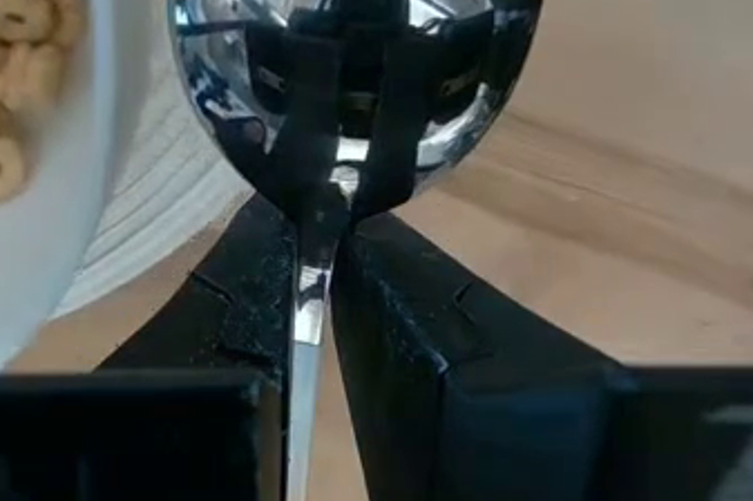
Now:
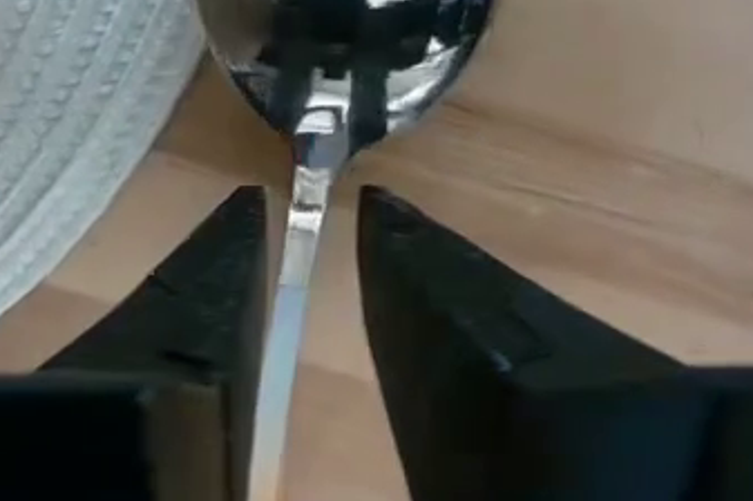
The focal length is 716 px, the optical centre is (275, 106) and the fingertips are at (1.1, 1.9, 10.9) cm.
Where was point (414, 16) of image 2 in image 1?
[463, 44]
